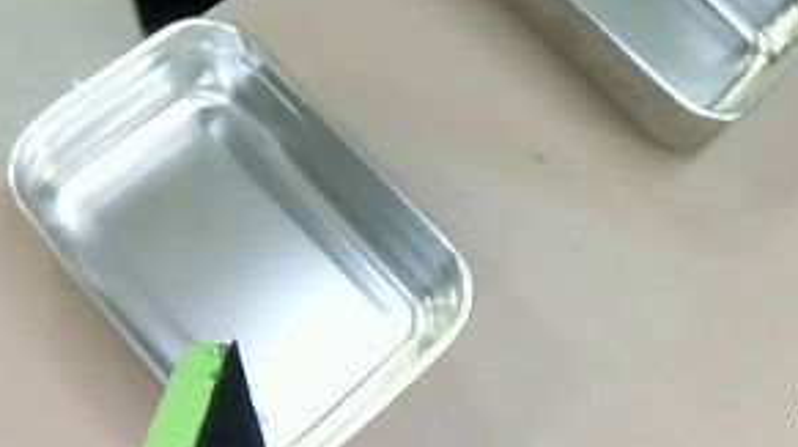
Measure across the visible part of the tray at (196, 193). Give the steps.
True size ≈ 13.0 cm
Edge pixels: (132, 341), (338, 136)
Size in the image = √((338 - 132)² + (341 - 136)²) = 291 px
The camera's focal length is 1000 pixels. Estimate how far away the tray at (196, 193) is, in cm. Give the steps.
Distance = focal length · true size / size in the image = 1000 · 13.0 / 291 = 44.7 cm
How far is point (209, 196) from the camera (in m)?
0.459
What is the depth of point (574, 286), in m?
0.480
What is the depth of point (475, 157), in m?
0.501
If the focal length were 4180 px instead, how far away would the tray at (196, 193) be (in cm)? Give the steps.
Distance = focal length · true size / size in the image = 4180 · 13.0 / 291 = 186.7 cm
